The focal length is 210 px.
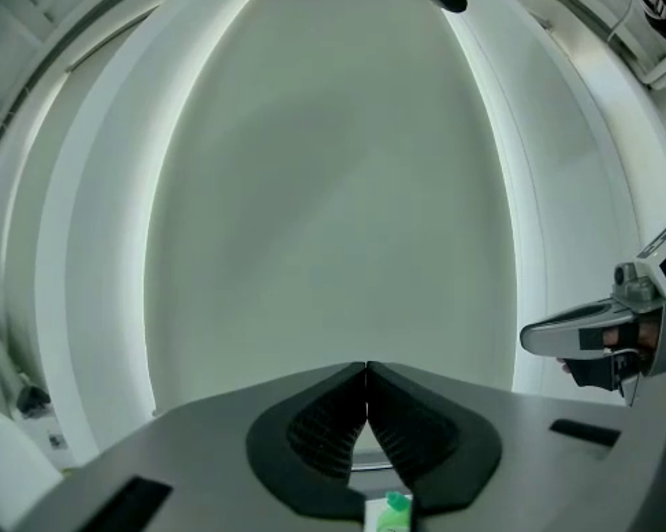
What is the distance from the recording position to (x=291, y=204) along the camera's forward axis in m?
0.391

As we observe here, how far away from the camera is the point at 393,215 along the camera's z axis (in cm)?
37.2

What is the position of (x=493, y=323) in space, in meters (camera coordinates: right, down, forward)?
(0.330, 0.124, 0.345)

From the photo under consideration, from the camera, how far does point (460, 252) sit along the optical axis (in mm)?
356

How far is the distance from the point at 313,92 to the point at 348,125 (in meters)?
0.132

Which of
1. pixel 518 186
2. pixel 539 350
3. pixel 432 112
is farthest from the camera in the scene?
pixel 432 112

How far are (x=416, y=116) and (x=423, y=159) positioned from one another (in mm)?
114

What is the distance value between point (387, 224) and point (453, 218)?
137 millimetres

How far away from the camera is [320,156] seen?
1.278 feet

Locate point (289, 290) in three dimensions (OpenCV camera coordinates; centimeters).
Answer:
(-8.2, 4.6, 38.5)

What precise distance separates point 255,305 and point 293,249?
0.131m

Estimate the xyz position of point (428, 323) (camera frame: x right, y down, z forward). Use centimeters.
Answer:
(18.1, 11.2, 36.0)

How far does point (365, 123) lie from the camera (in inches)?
15.13

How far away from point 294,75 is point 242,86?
137 millimetres

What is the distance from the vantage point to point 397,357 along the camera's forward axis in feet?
1.188

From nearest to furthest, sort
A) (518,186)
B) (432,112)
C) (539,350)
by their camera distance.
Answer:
(539,350) < (518,186) < (432,112)

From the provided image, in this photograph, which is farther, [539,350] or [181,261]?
[181,261]

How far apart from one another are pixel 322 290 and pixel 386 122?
37.9cm

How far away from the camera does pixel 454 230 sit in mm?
358

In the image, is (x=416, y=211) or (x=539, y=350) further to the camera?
(x=416, y=211)

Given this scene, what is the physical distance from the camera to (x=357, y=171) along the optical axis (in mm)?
381

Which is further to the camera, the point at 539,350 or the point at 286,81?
the point at 286,81

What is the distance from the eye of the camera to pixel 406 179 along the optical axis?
1.219ft
